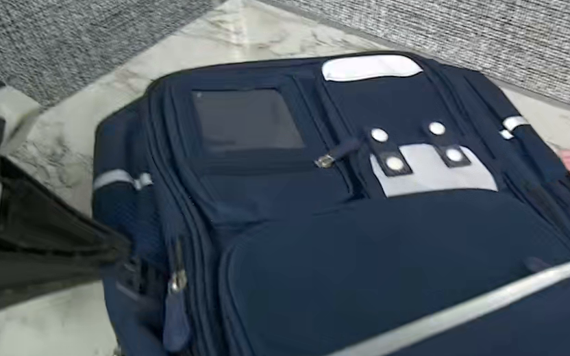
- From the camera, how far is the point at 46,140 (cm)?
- About 52.2 centimeters.
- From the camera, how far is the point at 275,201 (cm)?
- About 34.9 centimeters.
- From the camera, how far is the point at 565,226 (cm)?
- About 31.8 centimeters.
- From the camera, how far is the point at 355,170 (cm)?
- About 37.2 centimeters.
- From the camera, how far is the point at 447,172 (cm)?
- About 36.5 centimeters.
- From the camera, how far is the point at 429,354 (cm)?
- About 24.0 centimeters.
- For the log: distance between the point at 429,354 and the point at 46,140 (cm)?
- About 43.5 centimeters.
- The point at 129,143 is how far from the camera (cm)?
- About 40.5 centimeters.
